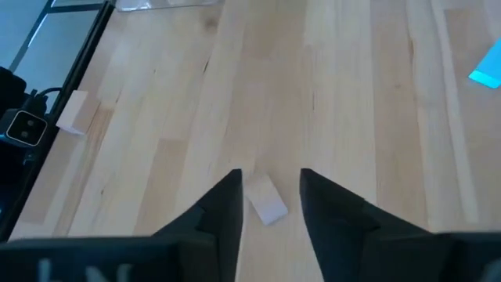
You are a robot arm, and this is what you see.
What three-part shift, in the hand's frame, reaches the bright blue block @ x=486, y=74? Give it in centimetres. Positive means right and down and forward. Answer: (26.7, -2.5, 20.8)
how far the small wood block @ x=81, y=109 from gripper fingers
Give it in centimetres. Answer: 39.3
